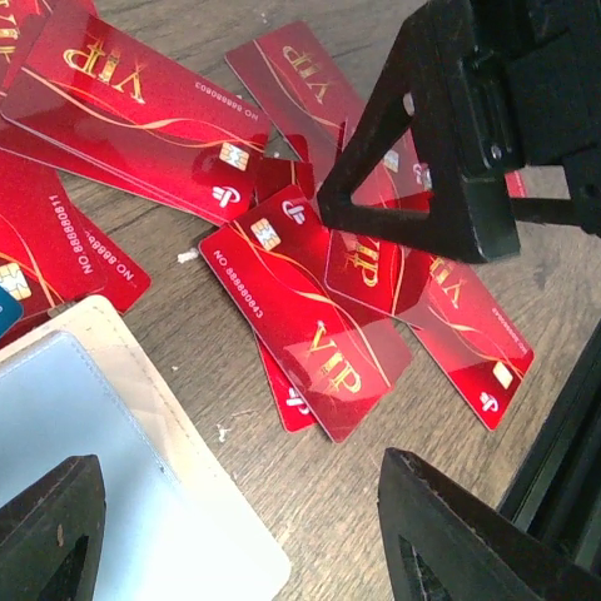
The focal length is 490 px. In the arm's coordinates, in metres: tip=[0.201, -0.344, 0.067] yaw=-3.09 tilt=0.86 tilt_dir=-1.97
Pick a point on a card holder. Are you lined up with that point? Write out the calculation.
Card holder: at (149, 523)
Where the gripper would land if it went straight down: (163, 478)
Offset right in the picture ~ -0.004 m
Offset up in the picture ~ -0.011 m
Picture right, in the arm's axes = (cos(yaw), sin(yaw)) = (cos(-3.09), sin(-3.09)) = (-0.999, -0.052)
Picture up, in the arm's axes = (-sin(yaw), cos(yaw)) = (0.052, -0.999)
Move = offset right * picture right + offset up * picture up = -0.004 * (-0.999, -0.052) + (-0.011) * (0.052, -0.999) = (0.003, 0.011) m
Goal = tip + move = (0.201, -0.344) + (0.003, 0.011) = (0.204, -0.333) m
Length of the move = sqrt(0.003**2 + 0.011**2) = 0.011 m
Lined up (within 0.02 m)? 0.011 < 0.02, so yes
